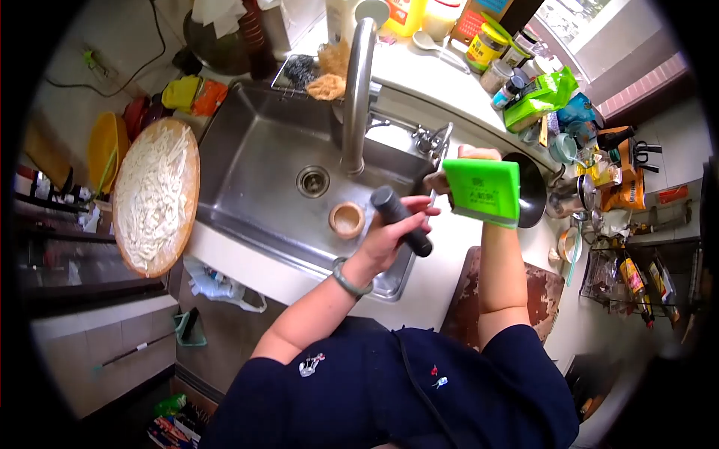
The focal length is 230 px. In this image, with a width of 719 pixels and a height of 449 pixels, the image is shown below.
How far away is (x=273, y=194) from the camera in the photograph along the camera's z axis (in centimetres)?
73.7

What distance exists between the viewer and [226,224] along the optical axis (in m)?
0.667

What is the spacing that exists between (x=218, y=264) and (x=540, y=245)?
35.50 inches

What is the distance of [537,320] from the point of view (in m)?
0.485

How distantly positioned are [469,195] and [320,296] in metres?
0.247

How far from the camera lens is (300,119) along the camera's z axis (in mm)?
757

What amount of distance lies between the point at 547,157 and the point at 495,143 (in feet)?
0.548

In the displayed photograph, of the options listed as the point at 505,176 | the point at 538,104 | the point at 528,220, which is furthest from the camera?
the point at 528,220

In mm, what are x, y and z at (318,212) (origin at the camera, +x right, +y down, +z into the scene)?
(-156, -12, 744)

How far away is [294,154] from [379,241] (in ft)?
1.882

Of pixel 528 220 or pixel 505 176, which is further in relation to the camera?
pixel 528 220

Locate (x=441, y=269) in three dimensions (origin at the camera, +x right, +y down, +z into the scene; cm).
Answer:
(17.7, 12.5, 51.7)

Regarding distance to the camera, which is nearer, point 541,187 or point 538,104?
point 538,104

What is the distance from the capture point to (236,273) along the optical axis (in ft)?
1.620

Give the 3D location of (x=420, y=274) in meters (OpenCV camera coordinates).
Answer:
(0.125, 0.136, 0.518)

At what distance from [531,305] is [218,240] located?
0.854 meters

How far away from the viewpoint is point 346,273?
1.049 feet

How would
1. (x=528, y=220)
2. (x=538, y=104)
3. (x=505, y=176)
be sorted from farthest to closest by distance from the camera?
(x=528, y=220) → (x=538, y=104) → (x=505, y=176)

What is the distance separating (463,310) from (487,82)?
57.6 cm

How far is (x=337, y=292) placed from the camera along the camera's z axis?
1.032ft

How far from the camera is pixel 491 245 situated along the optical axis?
326mm

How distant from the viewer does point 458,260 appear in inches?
20.66
